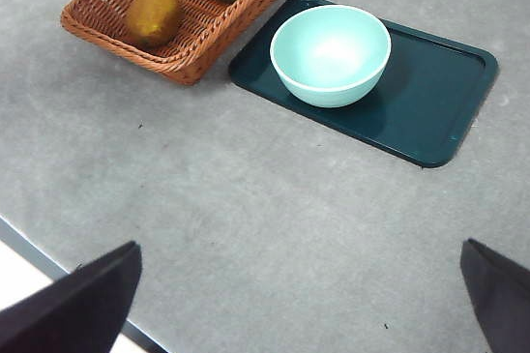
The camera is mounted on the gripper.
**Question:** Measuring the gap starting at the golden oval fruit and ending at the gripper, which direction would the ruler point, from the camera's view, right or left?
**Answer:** right

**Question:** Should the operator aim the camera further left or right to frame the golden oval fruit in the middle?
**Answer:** left

